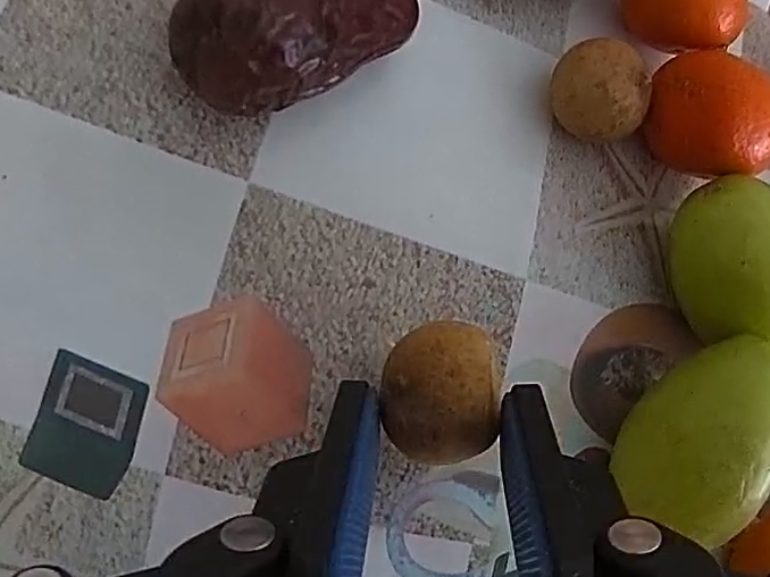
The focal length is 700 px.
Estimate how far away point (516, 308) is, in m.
0.161
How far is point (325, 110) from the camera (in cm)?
15.5
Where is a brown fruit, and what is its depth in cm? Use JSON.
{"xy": [438, 391], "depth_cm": 12.0}
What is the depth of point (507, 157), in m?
0.171
